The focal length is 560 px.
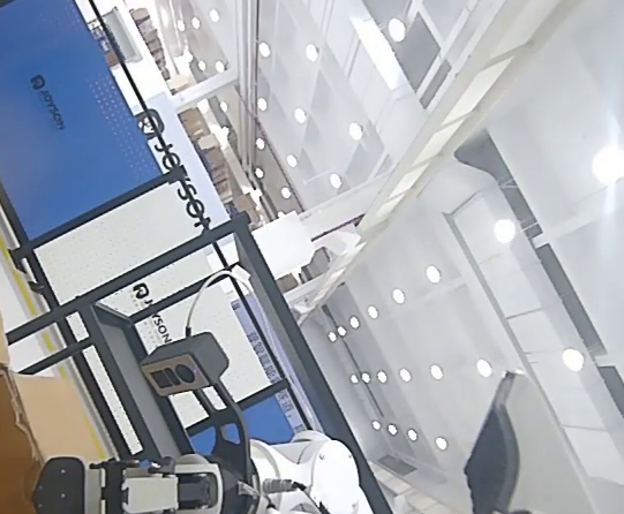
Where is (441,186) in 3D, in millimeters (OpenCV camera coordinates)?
(1241, -668, 5771)

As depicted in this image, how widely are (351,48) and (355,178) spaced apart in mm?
1224

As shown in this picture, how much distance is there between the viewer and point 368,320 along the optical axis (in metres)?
6.309

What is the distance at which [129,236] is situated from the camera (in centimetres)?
324.1

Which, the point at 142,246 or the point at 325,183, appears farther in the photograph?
the point at 325,183

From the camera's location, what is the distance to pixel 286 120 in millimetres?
5959

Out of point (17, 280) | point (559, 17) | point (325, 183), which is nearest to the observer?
point (17, 280)

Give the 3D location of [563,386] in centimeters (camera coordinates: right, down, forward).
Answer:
(234.2, 120.9, 531.8)

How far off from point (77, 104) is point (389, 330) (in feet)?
13.516

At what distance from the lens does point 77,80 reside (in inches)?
133.01

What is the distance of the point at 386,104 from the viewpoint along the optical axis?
17.714 feet

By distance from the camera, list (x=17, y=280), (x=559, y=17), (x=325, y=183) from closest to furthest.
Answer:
(x=17, y=280), (x=559, y=17), (x=325, y=183)

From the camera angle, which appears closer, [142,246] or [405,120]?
[142,246]

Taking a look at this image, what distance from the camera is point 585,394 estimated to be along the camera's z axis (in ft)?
17.094

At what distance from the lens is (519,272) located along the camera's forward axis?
5375 millimetres

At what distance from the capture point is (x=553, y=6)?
14.985 feet

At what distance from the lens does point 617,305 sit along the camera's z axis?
16.143 ft

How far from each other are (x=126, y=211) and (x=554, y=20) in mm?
3507

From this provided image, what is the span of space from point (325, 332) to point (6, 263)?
3867 mm

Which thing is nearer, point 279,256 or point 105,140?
point 105,140

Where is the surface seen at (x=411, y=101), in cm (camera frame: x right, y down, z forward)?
(86.3, -135.5, 534.9)

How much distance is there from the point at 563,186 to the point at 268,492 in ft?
16.531

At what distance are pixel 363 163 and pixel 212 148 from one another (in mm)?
1535
